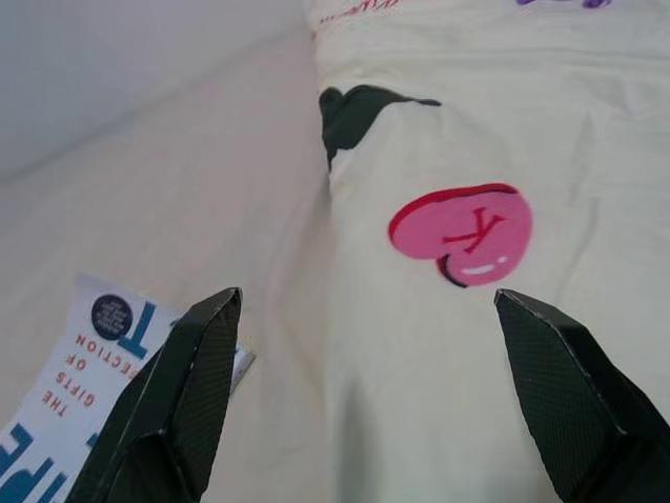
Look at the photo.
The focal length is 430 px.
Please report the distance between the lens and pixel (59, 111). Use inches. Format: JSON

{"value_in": 34.3}

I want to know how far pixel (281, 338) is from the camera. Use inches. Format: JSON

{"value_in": 9.8}

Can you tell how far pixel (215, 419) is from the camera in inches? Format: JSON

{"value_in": 3.3}

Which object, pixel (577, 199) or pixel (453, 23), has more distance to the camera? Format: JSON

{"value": "pixel (453, 23)"}

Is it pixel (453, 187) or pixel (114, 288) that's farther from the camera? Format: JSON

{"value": "pixel (114, 288)"}

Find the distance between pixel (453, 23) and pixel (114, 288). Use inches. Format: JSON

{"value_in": 13.7}

